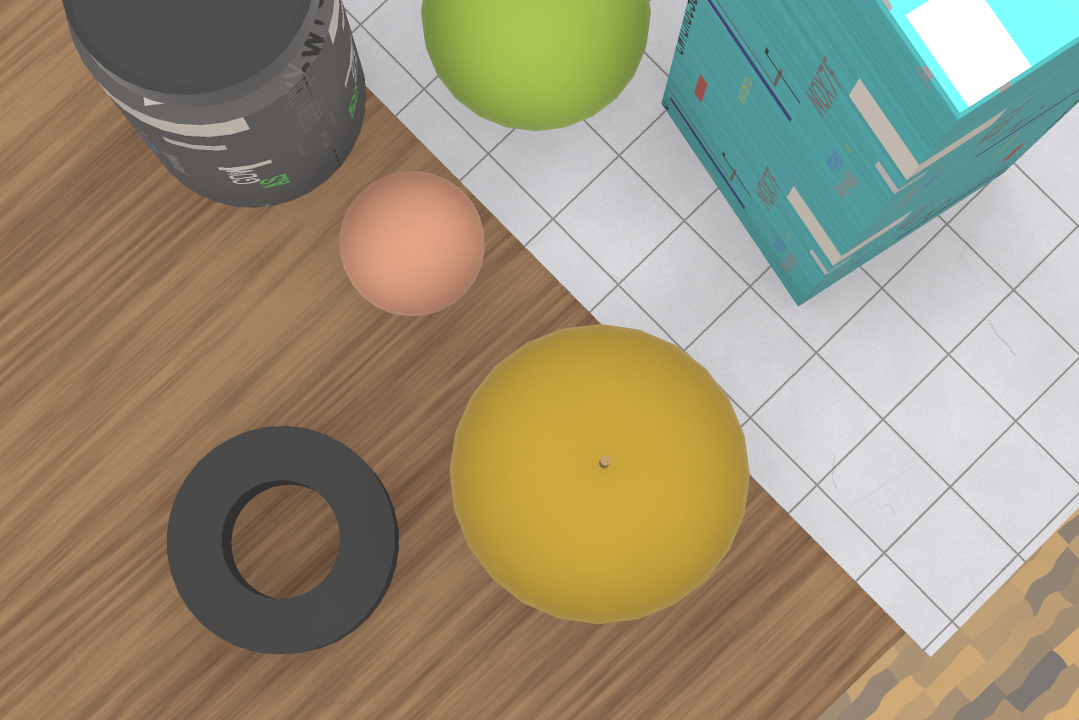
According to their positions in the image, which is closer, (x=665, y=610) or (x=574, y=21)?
(x=574, y=21)

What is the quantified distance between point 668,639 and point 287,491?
0.373 ft

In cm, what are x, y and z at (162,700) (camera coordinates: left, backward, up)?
(10.4, -56.9, -9.4)

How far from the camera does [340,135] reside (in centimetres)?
55.7

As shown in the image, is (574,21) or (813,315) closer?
(574,21)

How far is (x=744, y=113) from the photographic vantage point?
0.506 metres

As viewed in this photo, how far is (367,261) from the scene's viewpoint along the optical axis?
549 millimetres

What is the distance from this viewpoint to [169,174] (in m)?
0.588

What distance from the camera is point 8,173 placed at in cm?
58.7

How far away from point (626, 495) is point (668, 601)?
0.124ft

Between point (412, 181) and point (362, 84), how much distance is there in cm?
3.7

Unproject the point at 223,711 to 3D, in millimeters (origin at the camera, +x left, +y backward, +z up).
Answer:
(87, -569, -97)

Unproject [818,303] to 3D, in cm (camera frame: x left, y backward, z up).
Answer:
(-7.9, -58.3, 1.6)

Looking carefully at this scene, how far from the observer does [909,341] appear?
1.909 feet

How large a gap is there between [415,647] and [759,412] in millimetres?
116

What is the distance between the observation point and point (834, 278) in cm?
56.6

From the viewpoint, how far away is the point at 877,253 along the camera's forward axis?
57.6 centimetres

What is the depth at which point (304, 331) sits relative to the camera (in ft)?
1.910

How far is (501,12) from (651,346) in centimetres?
9.6

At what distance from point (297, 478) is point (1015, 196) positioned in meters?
0.218
